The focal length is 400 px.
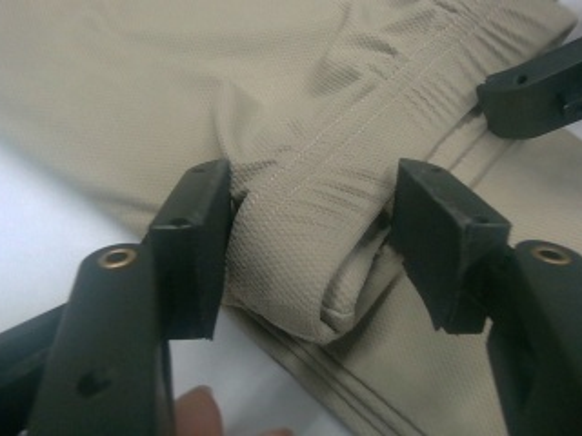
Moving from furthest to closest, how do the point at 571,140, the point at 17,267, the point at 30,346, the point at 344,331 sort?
the point at 571,140 > the point at 17,267 > the point at 344,331 > the point at 30,346

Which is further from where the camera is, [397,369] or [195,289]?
[397,369]

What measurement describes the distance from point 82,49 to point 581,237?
0.161 metres

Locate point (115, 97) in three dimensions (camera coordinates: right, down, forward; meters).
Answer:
(-0.051, -0.035, 0.115)

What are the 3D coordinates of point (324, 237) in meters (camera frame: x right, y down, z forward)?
(0.007, 0.004, 0.085)

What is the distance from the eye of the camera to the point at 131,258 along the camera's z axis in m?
0.067

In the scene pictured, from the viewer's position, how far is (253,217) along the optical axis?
86mm

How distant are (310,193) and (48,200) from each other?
0.082 metres

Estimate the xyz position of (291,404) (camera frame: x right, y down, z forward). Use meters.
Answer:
(0.000, 0.046, 0.096)

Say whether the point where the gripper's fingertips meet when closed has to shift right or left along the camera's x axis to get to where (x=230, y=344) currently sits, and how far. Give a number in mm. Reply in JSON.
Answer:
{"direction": "left", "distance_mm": 21}

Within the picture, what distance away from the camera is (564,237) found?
111mm

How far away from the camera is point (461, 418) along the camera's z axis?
0.096m

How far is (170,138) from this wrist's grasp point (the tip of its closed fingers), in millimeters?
42

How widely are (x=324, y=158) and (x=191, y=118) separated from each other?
42mm

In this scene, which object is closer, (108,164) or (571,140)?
(108,164)

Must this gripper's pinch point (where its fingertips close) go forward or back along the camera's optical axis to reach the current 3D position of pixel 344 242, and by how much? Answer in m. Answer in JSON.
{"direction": "back", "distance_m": 0.022}

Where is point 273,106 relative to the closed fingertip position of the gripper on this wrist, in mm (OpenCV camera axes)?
(-10, -29, 10)

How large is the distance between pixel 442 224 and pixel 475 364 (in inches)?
1.79

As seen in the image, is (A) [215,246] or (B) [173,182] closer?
(A) [215,246]

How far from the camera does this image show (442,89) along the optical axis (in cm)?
11.5

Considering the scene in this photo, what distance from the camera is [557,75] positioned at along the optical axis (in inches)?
3.71

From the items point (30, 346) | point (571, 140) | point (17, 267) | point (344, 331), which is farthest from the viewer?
point (571, 140)

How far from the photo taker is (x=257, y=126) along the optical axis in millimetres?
110

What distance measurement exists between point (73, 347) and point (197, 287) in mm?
21

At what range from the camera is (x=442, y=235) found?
70 mm

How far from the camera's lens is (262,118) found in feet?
0.369

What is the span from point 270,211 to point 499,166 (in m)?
0.076
